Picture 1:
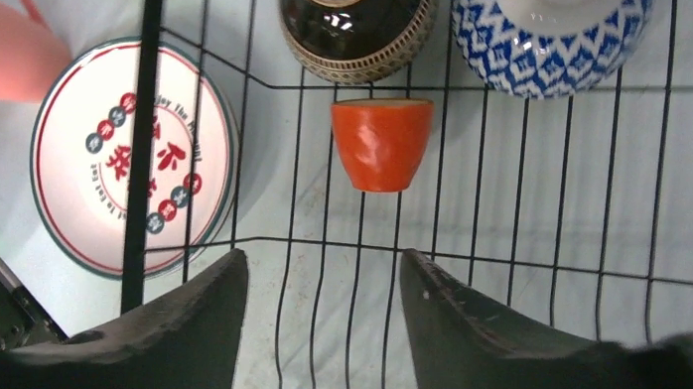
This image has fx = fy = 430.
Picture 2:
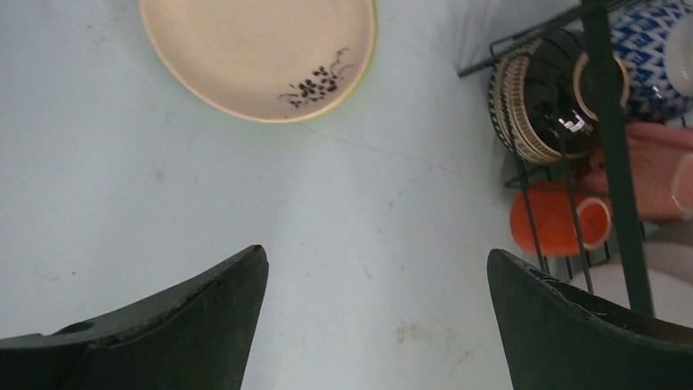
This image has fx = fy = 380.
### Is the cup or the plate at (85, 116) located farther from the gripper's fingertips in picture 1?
The plate

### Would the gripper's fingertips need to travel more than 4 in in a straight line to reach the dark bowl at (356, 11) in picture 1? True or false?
True

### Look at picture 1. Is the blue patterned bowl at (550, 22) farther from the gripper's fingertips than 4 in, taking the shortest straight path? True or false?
True

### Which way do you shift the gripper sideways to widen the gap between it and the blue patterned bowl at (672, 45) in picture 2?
Left

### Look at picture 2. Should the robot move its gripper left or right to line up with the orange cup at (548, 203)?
Right

